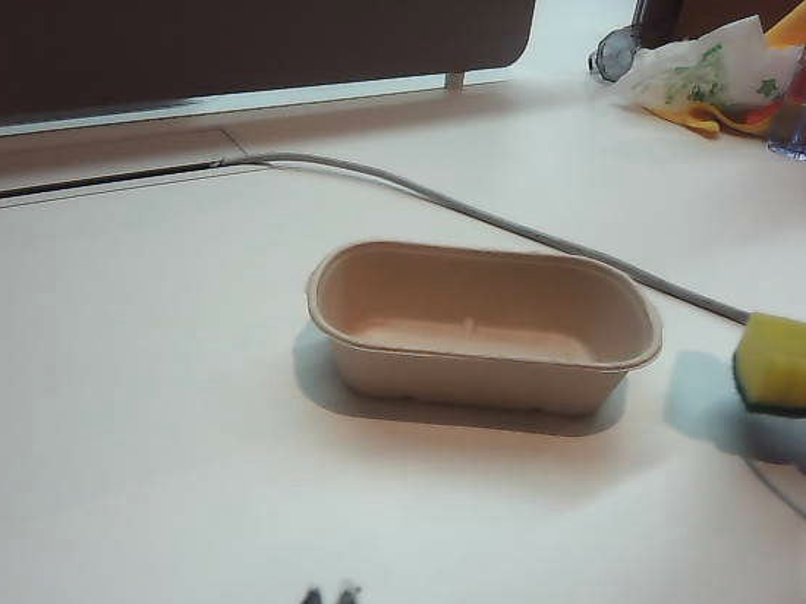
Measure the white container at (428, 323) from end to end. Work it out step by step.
Actual span ~ 18.0 cm
Edges: (310, 310), (660, 343)
Span in pixels = sqrt((660 - 310)**2 + (343 - 310)**2) = 352 px
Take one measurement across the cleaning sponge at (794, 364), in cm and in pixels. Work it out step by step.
Actual span ~ 4.7 cm
Edges: (791, 413), (798, 321)
Span in pixels = sqrt((798 - 791)**2 + (413 - 321)**2) = 92 px
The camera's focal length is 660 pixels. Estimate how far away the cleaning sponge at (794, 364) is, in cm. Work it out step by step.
Distance = focal length * actual span / span in pixels = 660 * 4.7 / 92 = 33.7 cm
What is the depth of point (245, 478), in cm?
31.3
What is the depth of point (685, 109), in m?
0.77
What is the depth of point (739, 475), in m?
0.34
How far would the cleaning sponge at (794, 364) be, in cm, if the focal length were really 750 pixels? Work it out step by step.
Distance = focal length * actual span / span in pixels = 750 * 4.7 / 92 = 38.3 cm
